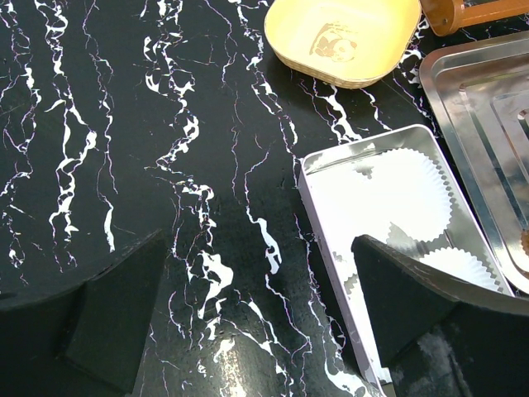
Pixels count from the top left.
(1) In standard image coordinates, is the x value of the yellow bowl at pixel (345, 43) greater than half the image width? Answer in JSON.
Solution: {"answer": "yes"}
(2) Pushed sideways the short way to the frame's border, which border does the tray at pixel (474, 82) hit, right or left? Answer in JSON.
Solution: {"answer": "right"}
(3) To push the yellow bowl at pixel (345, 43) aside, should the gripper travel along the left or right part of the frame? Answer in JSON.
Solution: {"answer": "right"}
